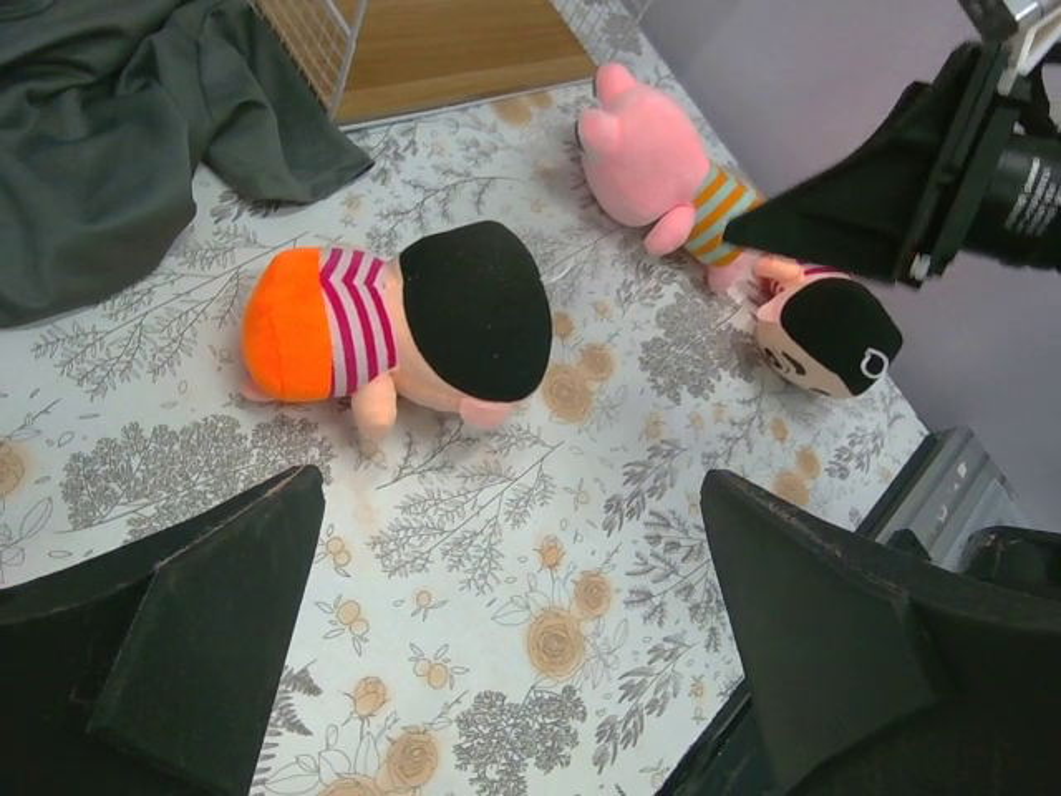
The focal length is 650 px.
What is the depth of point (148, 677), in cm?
8.0
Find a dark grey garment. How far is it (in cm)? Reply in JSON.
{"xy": [123, 92], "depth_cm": 38.0}
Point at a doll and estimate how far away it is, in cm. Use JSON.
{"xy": [443, 327], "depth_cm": 34.9}
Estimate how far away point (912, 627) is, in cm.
7.1
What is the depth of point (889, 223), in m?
0.289
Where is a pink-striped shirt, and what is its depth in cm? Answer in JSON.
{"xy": [358, 322], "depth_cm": 33.6}
